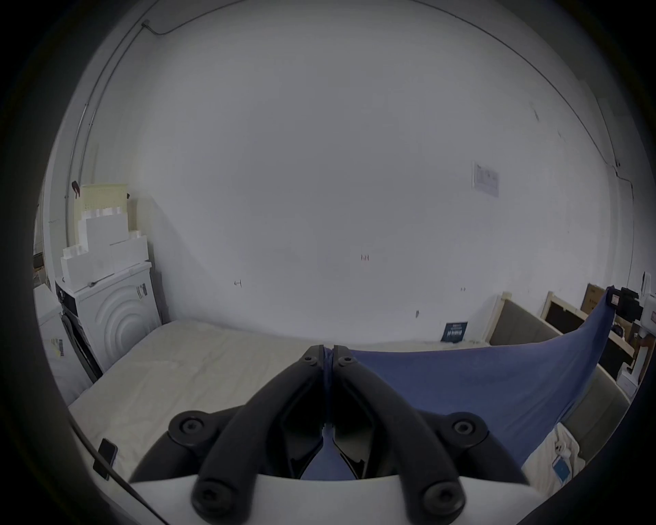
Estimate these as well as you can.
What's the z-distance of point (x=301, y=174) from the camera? 82.6 cm.
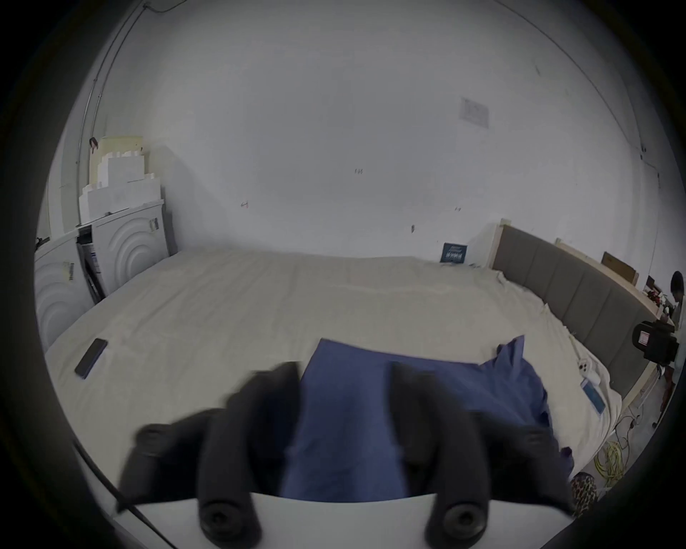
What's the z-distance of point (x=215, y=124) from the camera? 82.7 cm.
